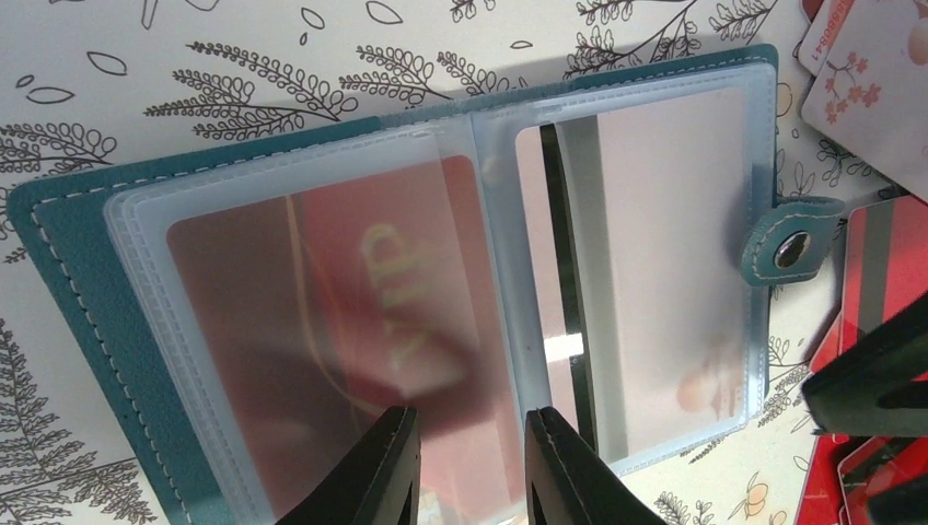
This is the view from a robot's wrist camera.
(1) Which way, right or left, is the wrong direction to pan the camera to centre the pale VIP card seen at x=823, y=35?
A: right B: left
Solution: B
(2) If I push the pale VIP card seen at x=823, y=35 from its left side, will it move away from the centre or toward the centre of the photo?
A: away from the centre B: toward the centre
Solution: A
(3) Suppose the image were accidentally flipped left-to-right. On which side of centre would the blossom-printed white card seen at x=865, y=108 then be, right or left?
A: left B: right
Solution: A
